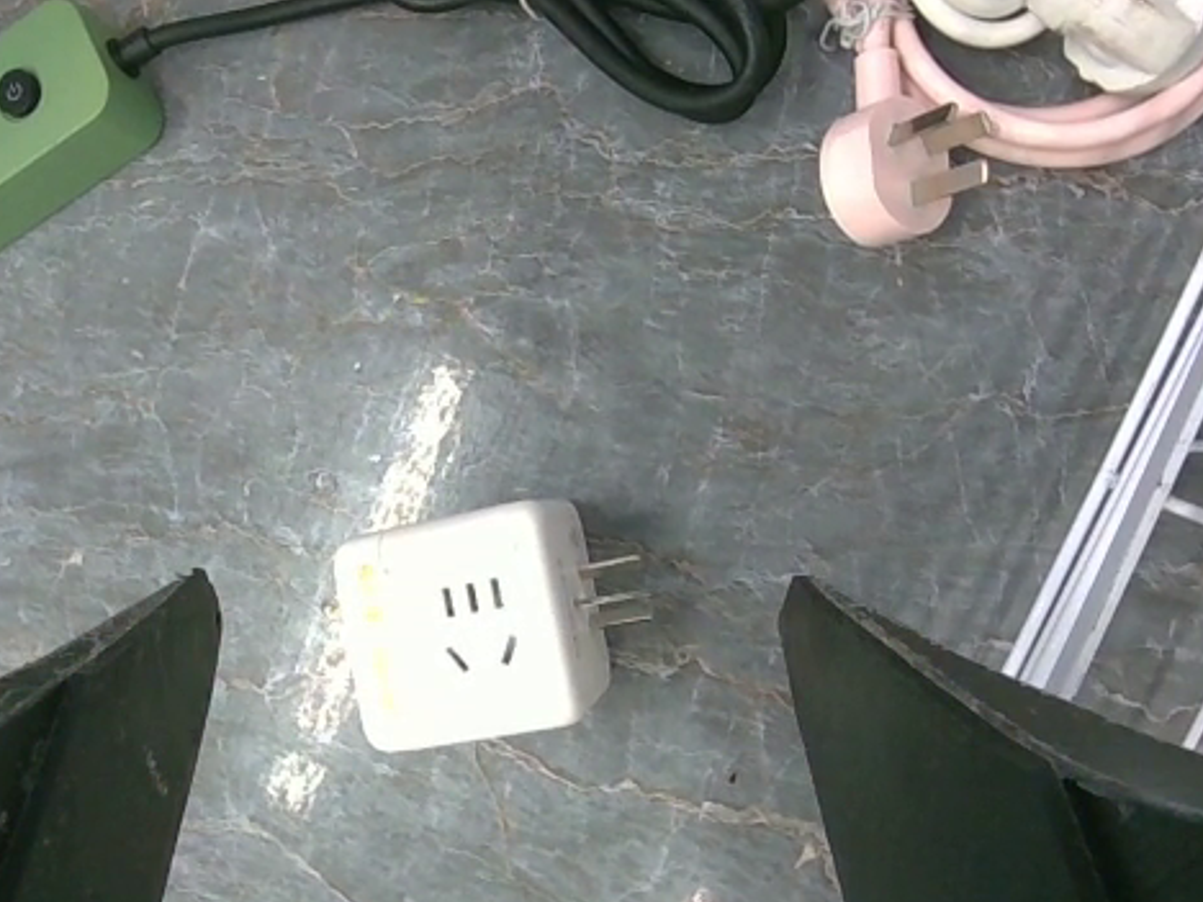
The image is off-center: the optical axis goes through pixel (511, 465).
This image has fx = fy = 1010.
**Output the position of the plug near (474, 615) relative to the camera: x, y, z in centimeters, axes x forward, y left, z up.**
(24.9, 0.9, -3.7)

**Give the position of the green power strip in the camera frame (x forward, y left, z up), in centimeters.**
(32.1, 15.3, 11.2)

